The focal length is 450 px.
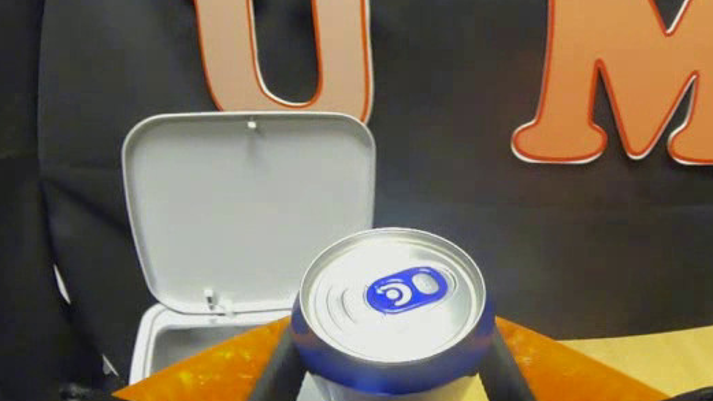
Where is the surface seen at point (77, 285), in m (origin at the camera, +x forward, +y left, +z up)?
(0.788, 0.589, -0.238)

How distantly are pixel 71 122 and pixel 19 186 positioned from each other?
0.583 ft

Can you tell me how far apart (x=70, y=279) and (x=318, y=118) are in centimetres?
77.3

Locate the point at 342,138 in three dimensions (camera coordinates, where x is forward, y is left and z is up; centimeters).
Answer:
(37.2, 1.2, 5.9)

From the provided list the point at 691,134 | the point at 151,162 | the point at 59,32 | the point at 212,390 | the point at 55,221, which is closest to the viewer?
the point at 212,390

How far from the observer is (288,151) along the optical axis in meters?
0.361

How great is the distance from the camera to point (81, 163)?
0.694m

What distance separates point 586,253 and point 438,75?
374 mm

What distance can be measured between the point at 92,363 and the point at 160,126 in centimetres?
85.6

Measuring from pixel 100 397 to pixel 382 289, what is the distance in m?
0.083

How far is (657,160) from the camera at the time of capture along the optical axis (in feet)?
1.611

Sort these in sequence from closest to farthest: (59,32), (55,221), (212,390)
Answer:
1. (212,390)
2. (59,32)
3. (55,221)

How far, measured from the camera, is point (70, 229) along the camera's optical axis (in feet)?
2.447

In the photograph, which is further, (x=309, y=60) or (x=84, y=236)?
(x=84, y=236)

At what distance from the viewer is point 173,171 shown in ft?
1.098

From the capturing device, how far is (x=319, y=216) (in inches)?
15.90

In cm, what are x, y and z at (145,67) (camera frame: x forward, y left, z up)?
(63.8, 35.7, 23.1)

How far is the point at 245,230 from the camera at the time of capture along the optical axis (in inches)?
15.16

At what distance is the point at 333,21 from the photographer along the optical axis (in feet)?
1.706

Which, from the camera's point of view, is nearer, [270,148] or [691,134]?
[270,148]

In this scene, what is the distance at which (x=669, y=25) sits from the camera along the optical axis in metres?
0.400

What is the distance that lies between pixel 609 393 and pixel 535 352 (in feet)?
0.111
